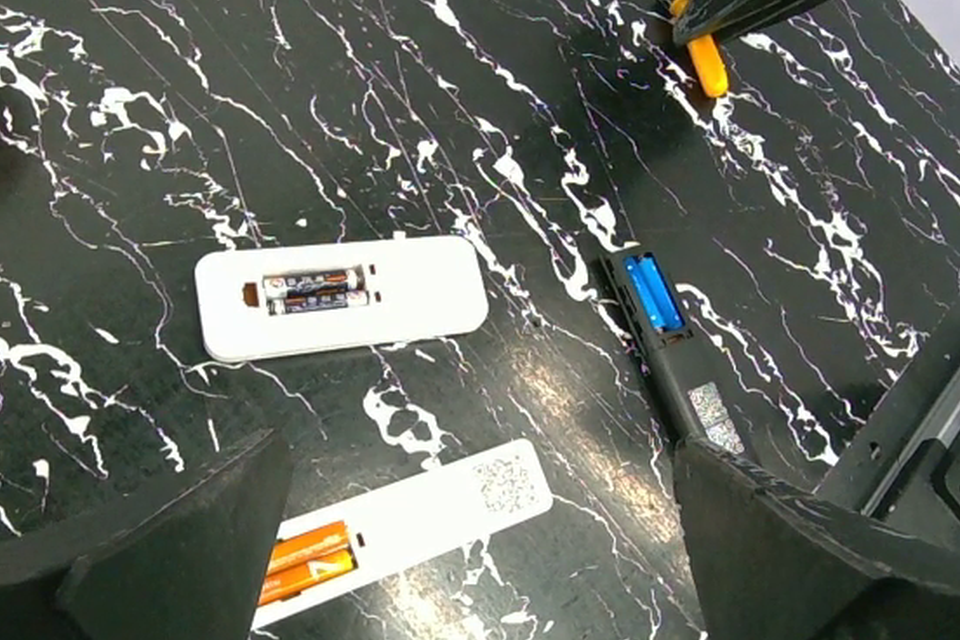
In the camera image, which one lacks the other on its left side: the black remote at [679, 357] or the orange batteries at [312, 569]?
the orange batteries

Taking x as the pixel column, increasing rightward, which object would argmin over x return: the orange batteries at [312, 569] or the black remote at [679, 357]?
the orange batteries

